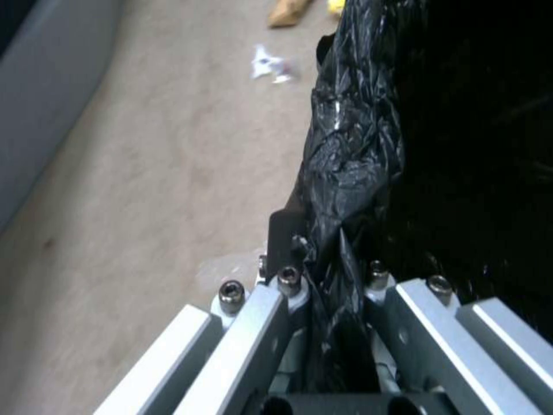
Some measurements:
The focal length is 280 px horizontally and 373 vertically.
**Question:** What is the distance between the camera and pixel (137,233)? Tell me briefly.
**Answer:** Roughly 55.7 cm from the viewpoint.

**Question:** Work out how far pixel (173,286) is from pixel (285,86). Tell me briefly.
**Answer:** roughly 41.1 cm

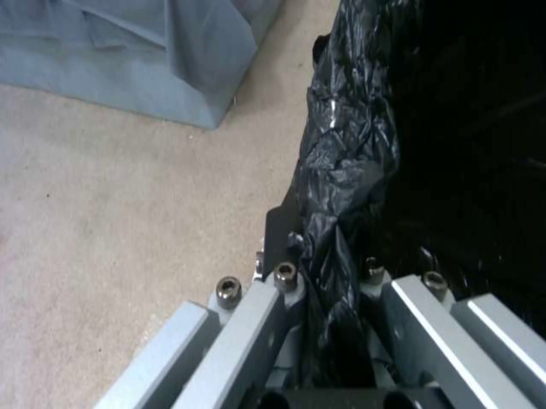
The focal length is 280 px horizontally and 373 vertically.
**Question:** What is the distance between the camera and pixel (173,25)? Tell me briefly.
**Answer:** Roughly 45.2 cm from the viewpoint.

**Question:** Work out how far pixel (171,149) is from pixel (106,273). Tell me briefly.
**Answer:** roughly 24.7 cm

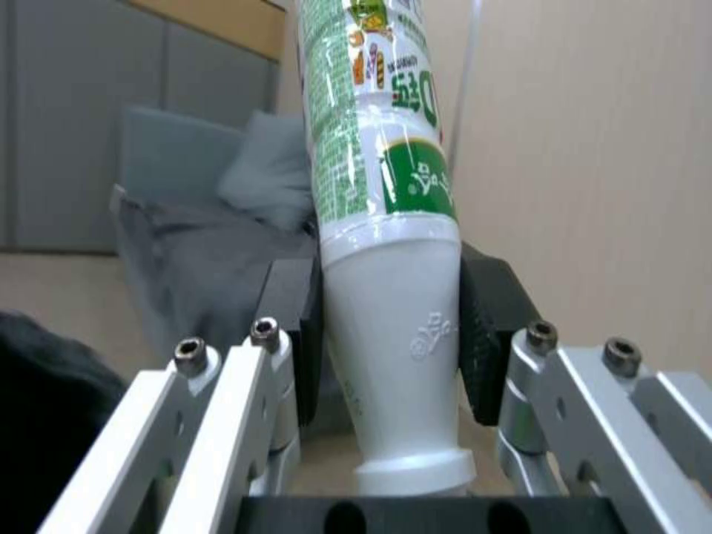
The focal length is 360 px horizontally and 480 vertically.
**Question:** What is the distance between the camera and pixel (630,214)? Tell me briefly.
**Answer:** Roughly 77.1 cm from the viewpoint.

**Question:** Work out how far pixel (237,195) is from pixel (196,137). Tell me briefly.
**Answer:** roughly 45.9 cm

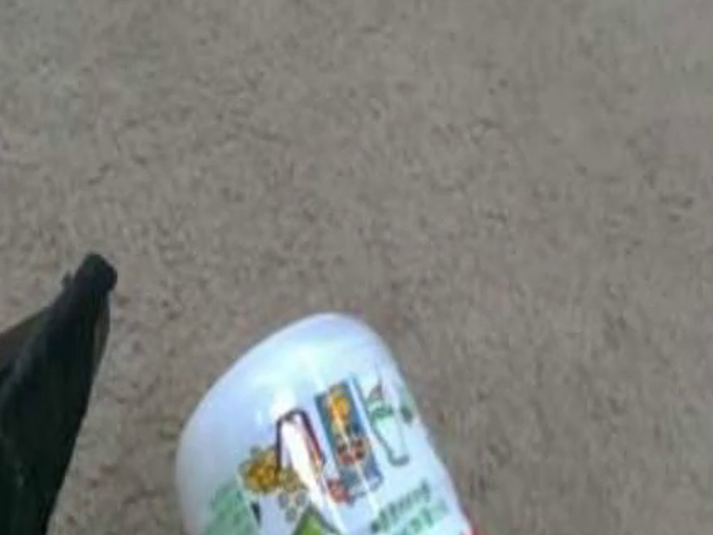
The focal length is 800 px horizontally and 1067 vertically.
**Question:** What is the distance between the camera and pixel (221,529)? Tell me briefly.
**Answer:** Roughly 15.0 cm from the viewpoint.

**Question:** Work out how far pixel (221,529) is from pixel (539,281). Tell me briefly.
**Answer:** roughly 13.8 cm

